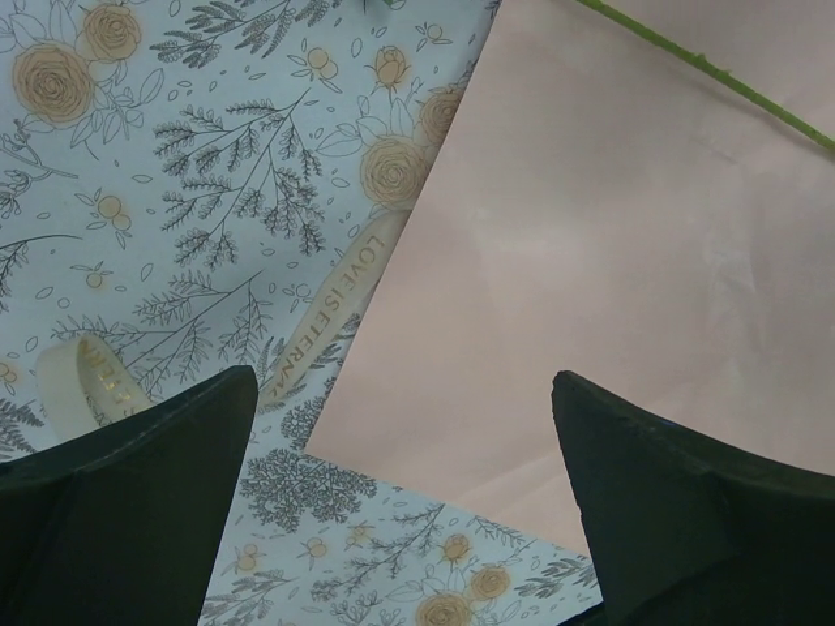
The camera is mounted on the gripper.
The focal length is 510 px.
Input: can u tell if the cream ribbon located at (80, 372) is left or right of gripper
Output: left
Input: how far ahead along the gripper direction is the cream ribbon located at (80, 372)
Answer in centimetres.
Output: 7.2 cm
